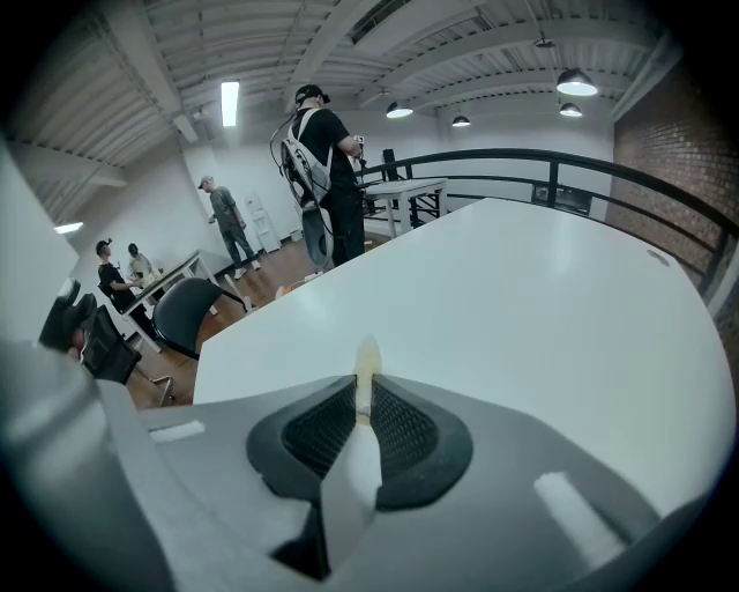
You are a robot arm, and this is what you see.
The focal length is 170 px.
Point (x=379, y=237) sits 241 cm from the camera.
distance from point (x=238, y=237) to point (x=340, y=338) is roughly 314 cm
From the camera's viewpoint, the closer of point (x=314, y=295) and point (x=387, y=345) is point (x=387, y=345).
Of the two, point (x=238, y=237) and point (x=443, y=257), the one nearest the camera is point (x=443, y=257).
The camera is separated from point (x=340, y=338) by 15 cm.
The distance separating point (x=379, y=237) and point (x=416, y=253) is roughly 229 cm.
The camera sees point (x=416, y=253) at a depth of 24 cm.
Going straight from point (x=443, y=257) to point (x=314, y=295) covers 17 cm.
